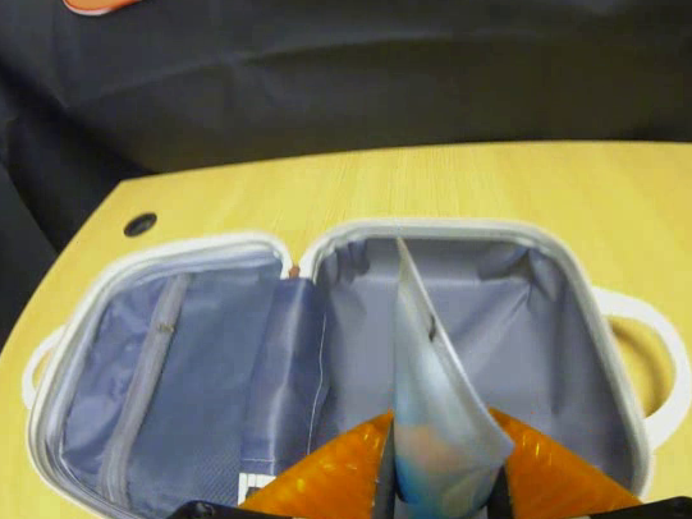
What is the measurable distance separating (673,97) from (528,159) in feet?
0.856

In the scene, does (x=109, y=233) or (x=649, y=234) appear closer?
(x=649, y=234)

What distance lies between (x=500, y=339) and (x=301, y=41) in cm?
44.4

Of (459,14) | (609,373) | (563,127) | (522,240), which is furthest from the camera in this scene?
(563,127)

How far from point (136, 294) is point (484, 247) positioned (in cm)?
31.2

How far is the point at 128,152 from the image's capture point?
590mm

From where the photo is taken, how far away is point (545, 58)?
40.4 centimetres

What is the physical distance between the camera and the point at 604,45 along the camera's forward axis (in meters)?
0.371

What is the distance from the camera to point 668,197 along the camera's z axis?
1.275 feet

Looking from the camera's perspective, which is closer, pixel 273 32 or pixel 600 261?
pixel 600 261

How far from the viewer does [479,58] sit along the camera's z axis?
421 mm

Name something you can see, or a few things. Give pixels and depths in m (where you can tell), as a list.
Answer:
- white hard-shell suitcase (347, 356): 0.304 m
- pale blue sachet (430, 407)
- wooden table (525, 183): 0.459 m

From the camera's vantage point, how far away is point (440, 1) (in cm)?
37.3

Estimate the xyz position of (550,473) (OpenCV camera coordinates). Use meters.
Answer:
(0.052, 0.069, 0.087)

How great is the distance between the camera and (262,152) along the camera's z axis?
22.76 inches

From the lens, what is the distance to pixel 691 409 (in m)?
0.208

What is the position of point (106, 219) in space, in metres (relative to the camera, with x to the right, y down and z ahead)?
(-0.405, -0.068, 0.588)

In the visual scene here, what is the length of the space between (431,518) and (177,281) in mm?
300
